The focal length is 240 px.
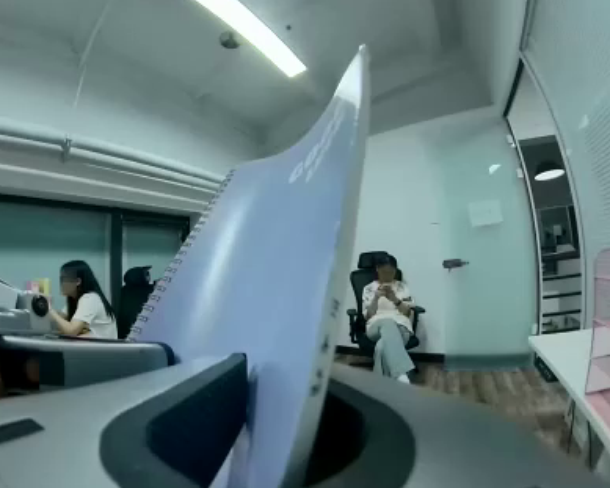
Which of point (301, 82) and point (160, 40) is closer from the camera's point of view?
point (160, 40)

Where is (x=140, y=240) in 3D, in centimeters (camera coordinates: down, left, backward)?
(-2.8, 173.2, -212.9)

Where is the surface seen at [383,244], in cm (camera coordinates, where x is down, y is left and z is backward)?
(0.1, -81.7, -245.4)

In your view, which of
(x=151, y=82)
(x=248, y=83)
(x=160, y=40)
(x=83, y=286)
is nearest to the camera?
(x=83, y=286)

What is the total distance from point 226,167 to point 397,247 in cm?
223.3

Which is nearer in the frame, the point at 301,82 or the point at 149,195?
the point at 149,195

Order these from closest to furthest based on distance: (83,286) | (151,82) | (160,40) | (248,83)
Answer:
(83,286), (160,40), (151,82), (248,83)

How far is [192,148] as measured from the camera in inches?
94.68

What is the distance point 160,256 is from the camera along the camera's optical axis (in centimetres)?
232.8

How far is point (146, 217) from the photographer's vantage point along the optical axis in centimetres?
217.4

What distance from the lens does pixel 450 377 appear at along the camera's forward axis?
5.994ft

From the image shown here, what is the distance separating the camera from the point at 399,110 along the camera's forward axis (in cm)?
240.5

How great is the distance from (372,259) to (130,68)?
3.247m

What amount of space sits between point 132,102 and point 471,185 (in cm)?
340.1

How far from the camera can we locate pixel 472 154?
199.5cm

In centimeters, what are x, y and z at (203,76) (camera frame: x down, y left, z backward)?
(-193.6, 110.3, -218.5)

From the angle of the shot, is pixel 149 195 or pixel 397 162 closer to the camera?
pixel 149 195

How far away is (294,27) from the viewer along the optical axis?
6.050 feet

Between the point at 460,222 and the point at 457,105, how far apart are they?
119.9 centimetres

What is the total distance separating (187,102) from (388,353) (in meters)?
3.214

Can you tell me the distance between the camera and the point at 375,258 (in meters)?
2.302

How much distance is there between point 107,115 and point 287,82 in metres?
2.088

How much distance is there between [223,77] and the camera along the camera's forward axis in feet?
7.488
